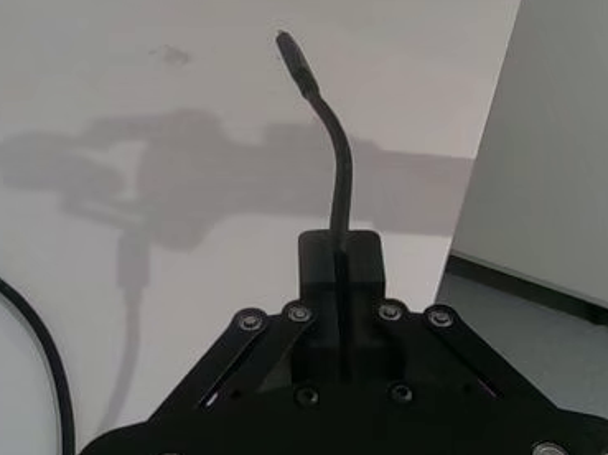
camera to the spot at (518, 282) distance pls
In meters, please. 1.200m from the camera.
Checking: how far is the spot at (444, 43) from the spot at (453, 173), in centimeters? About 16.5cm.
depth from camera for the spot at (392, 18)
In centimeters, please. Looks like 57.4cm.
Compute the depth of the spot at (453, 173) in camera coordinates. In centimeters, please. I'd estimate 45.2cm.
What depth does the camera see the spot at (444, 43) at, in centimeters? 56.0cm from the camera.
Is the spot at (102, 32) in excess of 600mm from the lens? Nope
